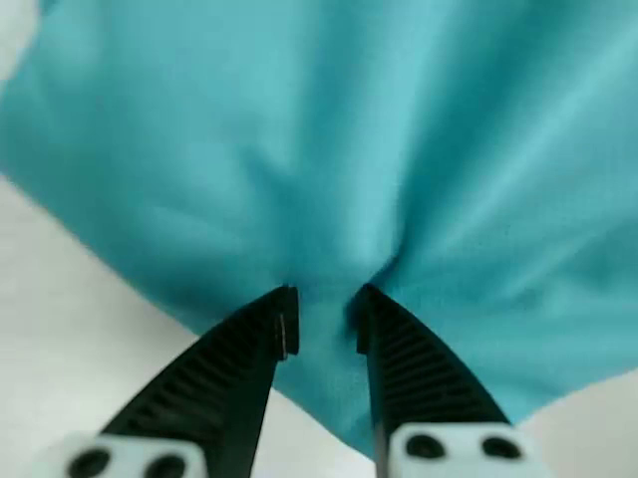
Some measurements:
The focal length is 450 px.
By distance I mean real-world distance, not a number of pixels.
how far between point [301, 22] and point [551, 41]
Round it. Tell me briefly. The 3D distance between point [301, 22] and point [551, 41] comes to 6 cm.
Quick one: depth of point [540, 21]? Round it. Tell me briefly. Point [540, 21] has a depth from the camera of 10 cm.
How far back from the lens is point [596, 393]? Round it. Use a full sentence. Relative to the camera, point [596, 393] sits at a depth of 15 cm.
